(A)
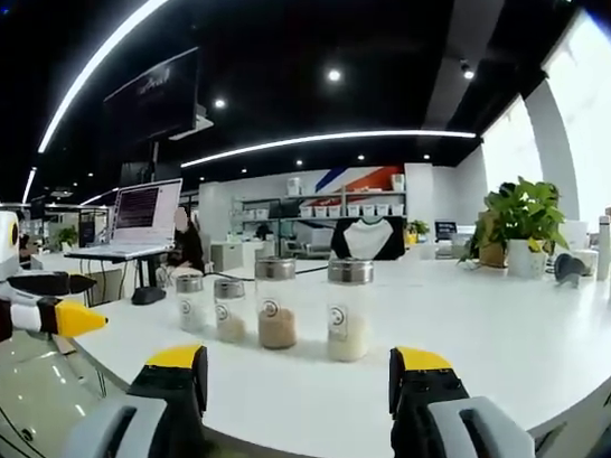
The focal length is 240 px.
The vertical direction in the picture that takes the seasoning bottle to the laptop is up.
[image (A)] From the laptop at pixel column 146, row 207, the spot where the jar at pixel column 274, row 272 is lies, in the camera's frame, 55.1 centimetres right, 17.4 centimetres down and 47.2 centimetres back.
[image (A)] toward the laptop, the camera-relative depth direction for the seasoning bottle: farther
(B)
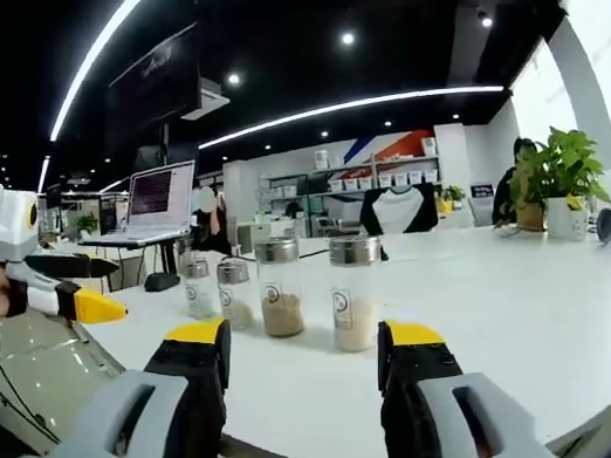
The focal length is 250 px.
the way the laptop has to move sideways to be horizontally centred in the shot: right.
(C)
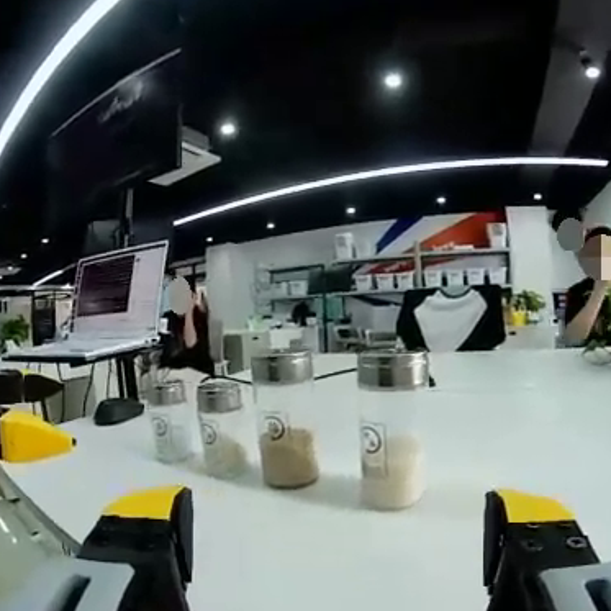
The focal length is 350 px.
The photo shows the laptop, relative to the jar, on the left.
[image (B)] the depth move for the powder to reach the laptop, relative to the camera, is farther
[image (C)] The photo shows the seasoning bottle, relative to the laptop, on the right.
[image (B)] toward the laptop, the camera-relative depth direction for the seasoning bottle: farther
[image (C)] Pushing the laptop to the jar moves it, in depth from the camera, closer
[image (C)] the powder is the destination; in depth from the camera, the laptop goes closer
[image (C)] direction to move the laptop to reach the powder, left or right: right
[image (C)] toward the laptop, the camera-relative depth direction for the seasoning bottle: farther
